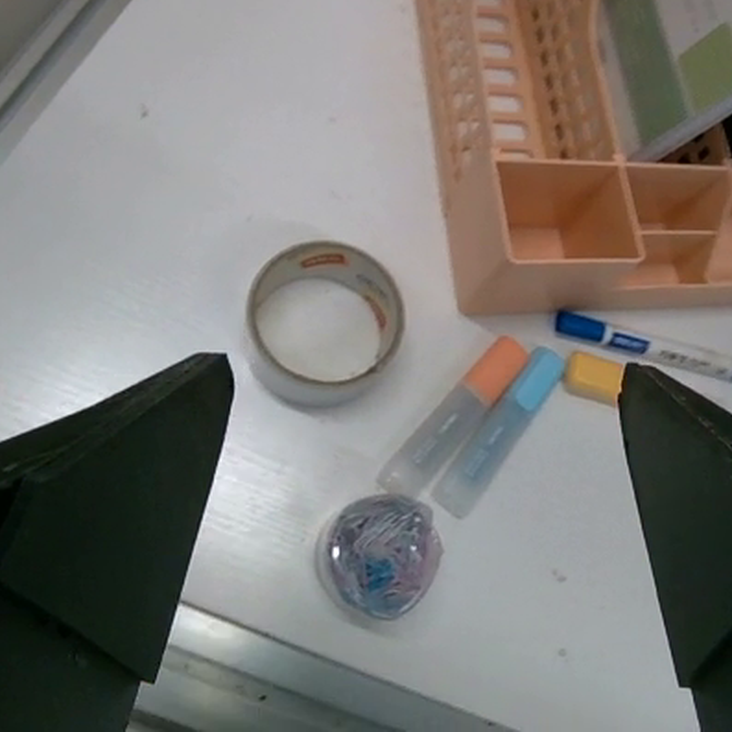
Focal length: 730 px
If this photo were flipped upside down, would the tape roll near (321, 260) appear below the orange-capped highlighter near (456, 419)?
yes
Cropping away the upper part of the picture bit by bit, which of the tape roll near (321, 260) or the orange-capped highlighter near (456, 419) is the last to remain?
the orange-capped highlighter
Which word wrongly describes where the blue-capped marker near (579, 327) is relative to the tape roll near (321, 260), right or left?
left
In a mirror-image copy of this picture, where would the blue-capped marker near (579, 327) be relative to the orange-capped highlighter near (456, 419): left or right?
left
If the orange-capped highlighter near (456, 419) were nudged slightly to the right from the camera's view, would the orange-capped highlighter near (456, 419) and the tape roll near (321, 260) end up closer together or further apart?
further apart
